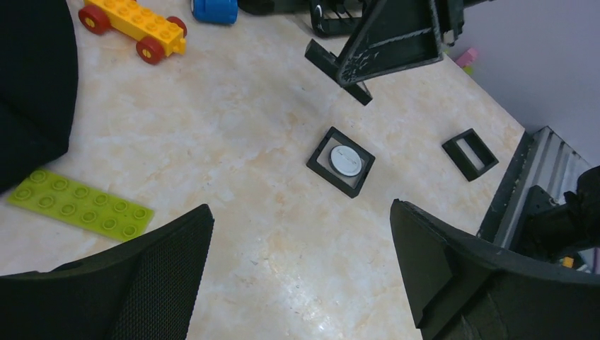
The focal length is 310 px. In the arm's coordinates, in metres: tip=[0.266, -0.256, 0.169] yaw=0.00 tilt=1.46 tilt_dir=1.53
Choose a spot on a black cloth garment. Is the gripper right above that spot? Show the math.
Black cloth garment: at (38, 46)
Where the gripper would land: (244, 281)
Offset right in the image ≈ -0.220 m
Offset up in the image ≈ 0.183 m
Image right, in the arm's axes = (cos(yaw), sin(yaw)) = (cos(0.00), sin(0.00)) = (1.000, 0.000)
Image up, in the arm's axes = (-sin(yaw), cos(yaw)) = (0.000, 1.000)
Move = offset right × image right + offset up × image up = -0.220 × (1.000, 0.000) + 0.183 × (0.000, 1.000) = (-0.220, 0.183) m
New position = tip + move = (0.266, -0.256) + (-0.220, 0.183) = (0.046, -0.073) m
Distance to move = √((-0.220)² + 0.183²) = 0.286 m
Lined up (within 0.02 m)? 0.286 ≥ 0.02, so no
